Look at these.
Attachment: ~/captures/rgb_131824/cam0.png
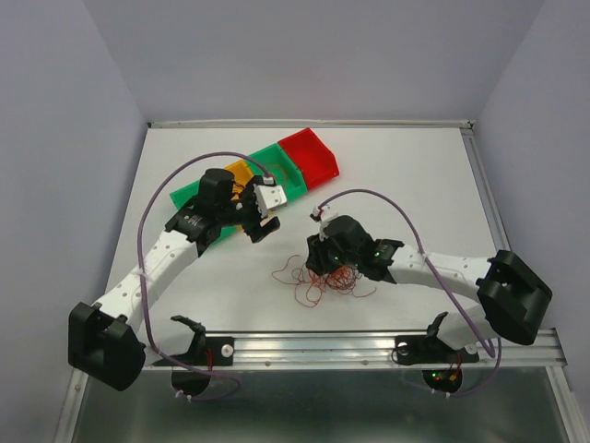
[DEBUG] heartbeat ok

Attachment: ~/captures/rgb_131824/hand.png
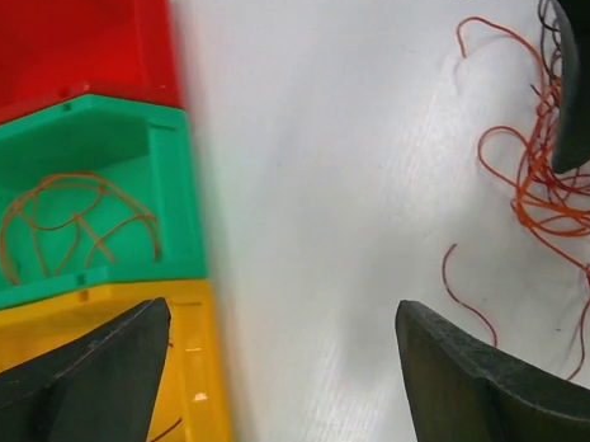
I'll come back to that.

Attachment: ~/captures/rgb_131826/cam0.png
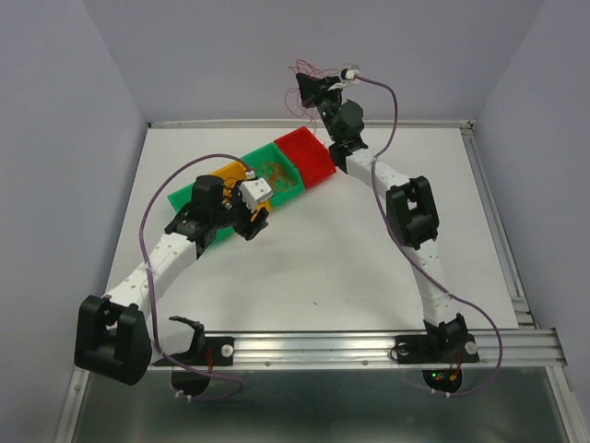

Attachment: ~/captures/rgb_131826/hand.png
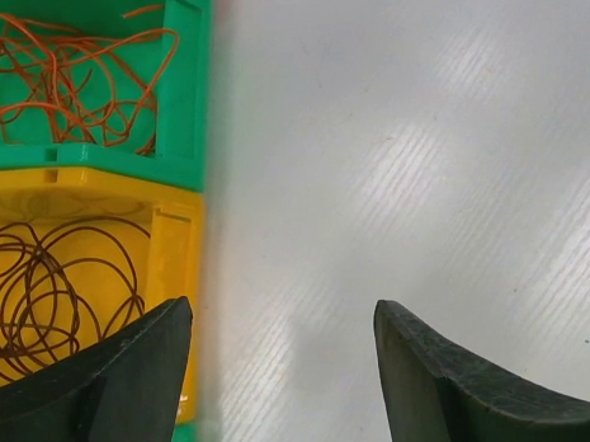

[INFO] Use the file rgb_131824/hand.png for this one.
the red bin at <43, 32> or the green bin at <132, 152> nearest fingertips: the green bin
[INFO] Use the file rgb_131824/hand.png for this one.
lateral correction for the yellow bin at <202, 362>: 2.2 inches left
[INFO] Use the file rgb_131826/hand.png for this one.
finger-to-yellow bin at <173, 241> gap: 4.8 inches
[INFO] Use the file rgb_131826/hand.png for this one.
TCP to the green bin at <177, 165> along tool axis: 4.6 inches
